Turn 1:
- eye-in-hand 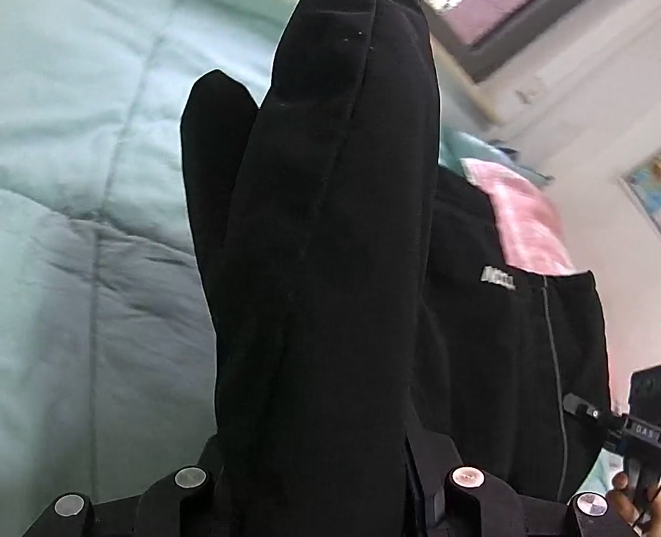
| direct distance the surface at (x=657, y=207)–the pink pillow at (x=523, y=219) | 50.6 centimetres |
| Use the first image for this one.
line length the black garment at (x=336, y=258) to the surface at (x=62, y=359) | 18.8 centimetres |
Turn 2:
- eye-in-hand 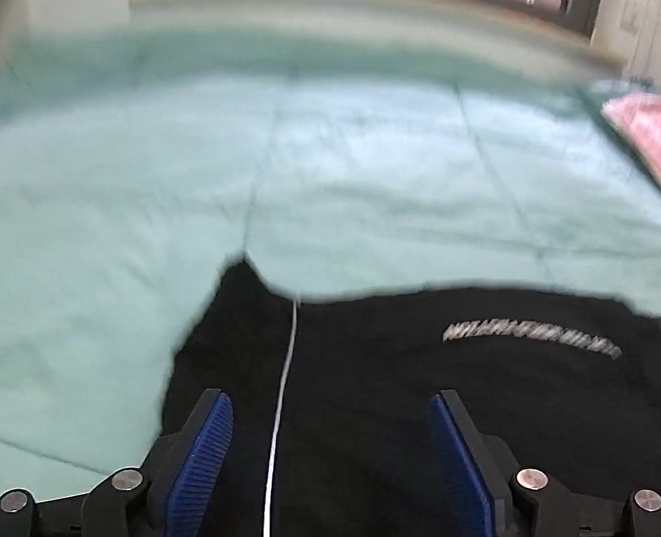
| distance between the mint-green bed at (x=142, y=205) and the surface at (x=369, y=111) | 48.9 centimetres |
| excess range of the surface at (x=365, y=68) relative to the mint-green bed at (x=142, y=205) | 40.6 centimetres |
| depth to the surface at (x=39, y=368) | 29.3 centimetres |
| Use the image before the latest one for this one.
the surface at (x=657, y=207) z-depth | 94.9 centimetres |
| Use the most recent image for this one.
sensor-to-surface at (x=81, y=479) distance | 23.0 centimetres |
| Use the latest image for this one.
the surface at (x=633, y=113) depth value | 79.0 centimetres |
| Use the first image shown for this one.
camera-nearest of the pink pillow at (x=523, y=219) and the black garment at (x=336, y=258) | the black garment |
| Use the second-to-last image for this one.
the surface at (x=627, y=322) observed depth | 97.2 centimetres |
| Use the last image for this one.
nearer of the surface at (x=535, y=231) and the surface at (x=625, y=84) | the surface at (x=535, y=231) |
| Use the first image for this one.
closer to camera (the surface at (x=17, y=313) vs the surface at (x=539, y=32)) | the surface at (x=17, y=313) |
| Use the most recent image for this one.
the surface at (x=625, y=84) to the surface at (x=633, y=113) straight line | 22.9 centimetres |
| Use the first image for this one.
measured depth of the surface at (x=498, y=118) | 112.8 centimetres |
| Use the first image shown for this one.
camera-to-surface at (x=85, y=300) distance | 22.5 centimetres |
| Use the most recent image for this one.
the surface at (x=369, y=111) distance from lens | 78.9 centimetres |
